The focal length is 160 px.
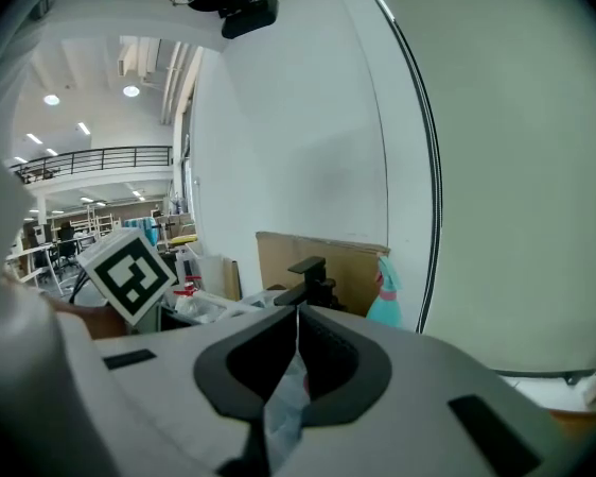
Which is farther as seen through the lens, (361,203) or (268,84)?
(268,84)

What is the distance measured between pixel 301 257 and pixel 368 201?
11.31 inches

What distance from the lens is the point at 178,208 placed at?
11.641ft

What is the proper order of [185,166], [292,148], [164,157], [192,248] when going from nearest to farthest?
[292,148]
[192,248]
[185,166]
[164,157]

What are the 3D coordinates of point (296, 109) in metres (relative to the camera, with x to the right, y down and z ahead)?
(-0.009, -0.453, 0.471)

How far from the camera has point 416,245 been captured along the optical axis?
29.7 cm

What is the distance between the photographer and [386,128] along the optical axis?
0.948 feet

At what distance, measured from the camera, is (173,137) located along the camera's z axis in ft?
11.92

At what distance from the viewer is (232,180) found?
0.90 meters

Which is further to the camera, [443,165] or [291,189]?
[291,189]

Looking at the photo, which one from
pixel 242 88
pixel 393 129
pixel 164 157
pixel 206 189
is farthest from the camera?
pixel 164 157

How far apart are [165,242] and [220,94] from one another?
1479 mm

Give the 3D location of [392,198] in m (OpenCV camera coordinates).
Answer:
(0.213, -0.089, 0.319)

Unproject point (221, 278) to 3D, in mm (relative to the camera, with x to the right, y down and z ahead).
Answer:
(-599, 317, 1173)

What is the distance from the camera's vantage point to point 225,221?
1.09m

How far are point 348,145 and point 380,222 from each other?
0.22 meters

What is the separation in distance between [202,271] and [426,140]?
139.7 centimetres

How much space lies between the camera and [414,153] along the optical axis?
0.26m

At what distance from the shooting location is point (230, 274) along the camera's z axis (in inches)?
43.14

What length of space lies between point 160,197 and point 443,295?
20.343ft

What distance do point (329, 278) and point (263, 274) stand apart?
0.50 meters

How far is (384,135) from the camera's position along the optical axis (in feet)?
0.98
